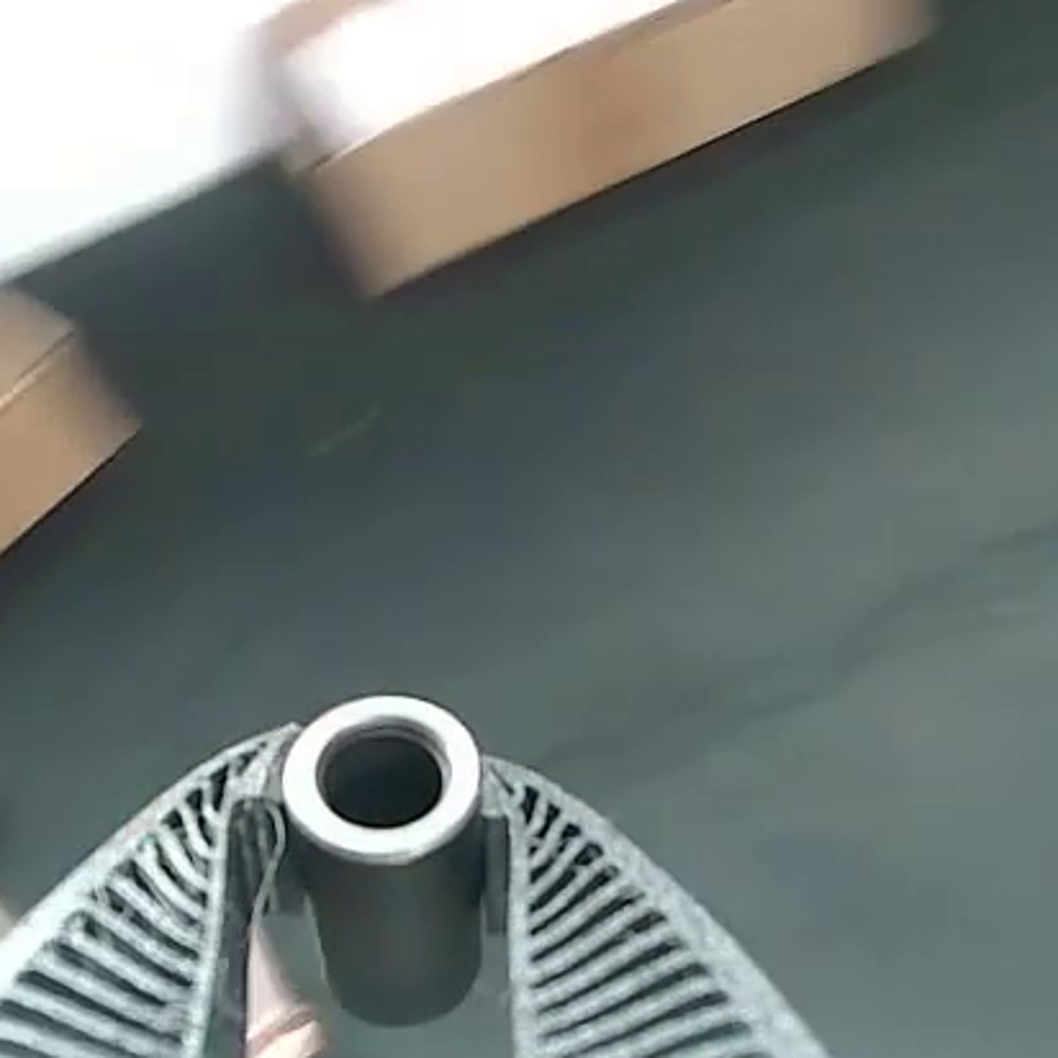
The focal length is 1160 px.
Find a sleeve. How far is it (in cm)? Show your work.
Location: (378, 882)
Edges: (289, 865), (484, 857)
Size in pixels = sqrt((484 - 289)^2 + (865 - 857)^2) = 195 px
True size ≈ 2.0 cm
Depth = focal length * true size / size in pixels = 1160 * 2.0 / 195 = 11.9 cm
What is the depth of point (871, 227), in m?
0.326
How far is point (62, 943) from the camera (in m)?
0.096
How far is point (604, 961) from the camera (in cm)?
9.5
